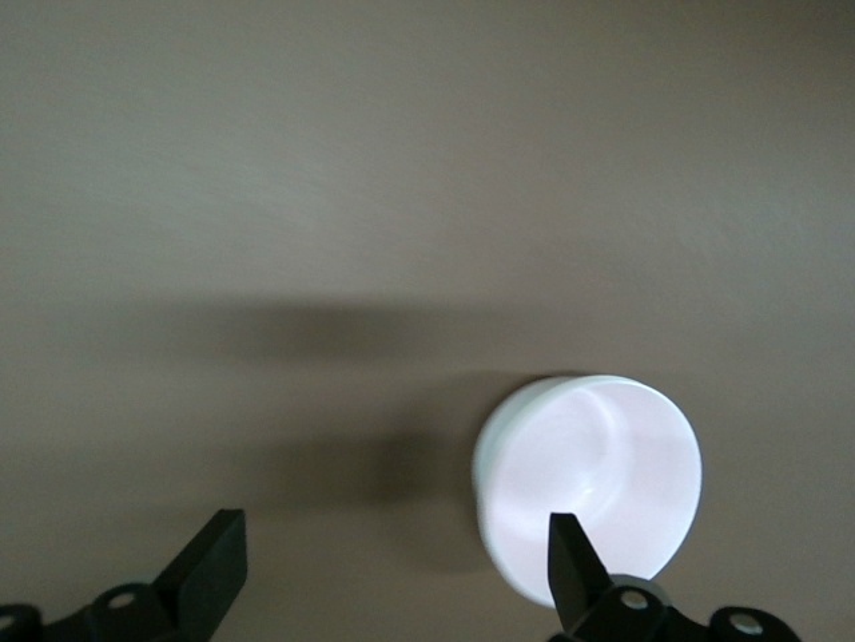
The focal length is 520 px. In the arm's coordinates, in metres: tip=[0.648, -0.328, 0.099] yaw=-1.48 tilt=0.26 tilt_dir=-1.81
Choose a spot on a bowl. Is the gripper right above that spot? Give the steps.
Bowl: at (588, 487)
Where the gripper would land: (358, 410)
Offset right in the image: about 0.134 m
Offset up in the image: about -0.060 m
Image right, in the arm's axes = (cos(yaw), sin(yaw)) = (cos(-1.48), sin(-1.48)) = (0.091, -0.996)
Image up, in the arm's axes = (-sin(yaw), cos(yaw)) = (0.996, 0.091)
Move = offset right * image right + offset up * image up = 0.134 * (0.091, -0.996) + (-0.060) * (0.996, 0.091) = (-0.048, -0.139) m
New position = tip + move = (0.648, -0.328) + (-0.048, -0.139) = (0.600, -0.467) m
Distance to move = sqrt((-0.048)^2 + (-0.139)^2) = 0.147 m
Lined up (within 0.02 m)? 0.147 >= 0.02, so no
